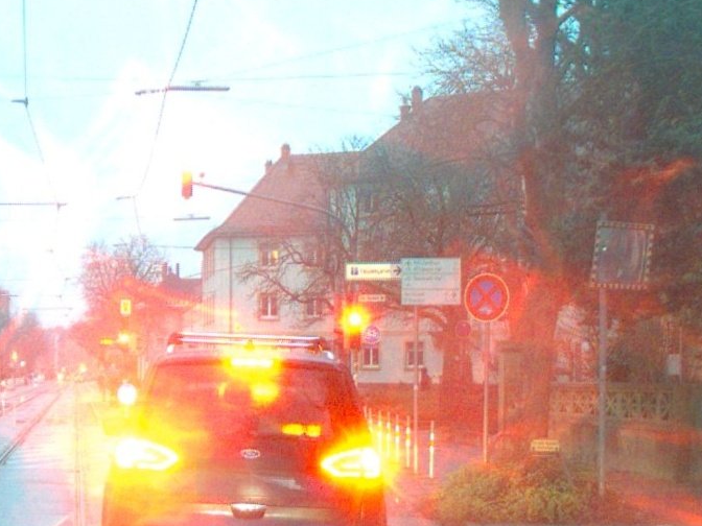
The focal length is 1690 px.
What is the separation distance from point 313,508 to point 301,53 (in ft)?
101

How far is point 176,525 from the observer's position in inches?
401

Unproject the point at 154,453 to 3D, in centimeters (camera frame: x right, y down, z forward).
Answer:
(-122, 112, 1033)

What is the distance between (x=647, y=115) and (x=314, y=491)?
17552mm

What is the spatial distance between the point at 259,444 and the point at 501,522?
30.9 ft

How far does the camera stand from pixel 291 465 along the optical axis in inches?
404

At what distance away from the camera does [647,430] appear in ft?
89.0

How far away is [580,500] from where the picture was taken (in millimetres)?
19375

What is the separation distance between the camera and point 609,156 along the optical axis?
24869mm

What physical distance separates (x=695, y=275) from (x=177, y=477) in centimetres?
1384

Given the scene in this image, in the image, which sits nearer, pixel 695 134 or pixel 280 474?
pixel 280 474

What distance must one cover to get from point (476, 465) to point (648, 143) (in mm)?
6248

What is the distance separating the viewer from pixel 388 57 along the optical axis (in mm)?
40621

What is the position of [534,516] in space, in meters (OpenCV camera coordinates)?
(2.07, 2.75, 19.34)

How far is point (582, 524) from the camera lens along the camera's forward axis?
1896 cm

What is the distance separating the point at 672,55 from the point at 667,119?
1.32 m

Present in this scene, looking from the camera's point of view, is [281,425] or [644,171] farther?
[644,171]

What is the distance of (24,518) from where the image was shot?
397 inches

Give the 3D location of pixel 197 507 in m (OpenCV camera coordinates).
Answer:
(-0.93, 1.42, 10.20)

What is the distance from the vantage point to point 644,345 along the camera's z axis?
32103mm
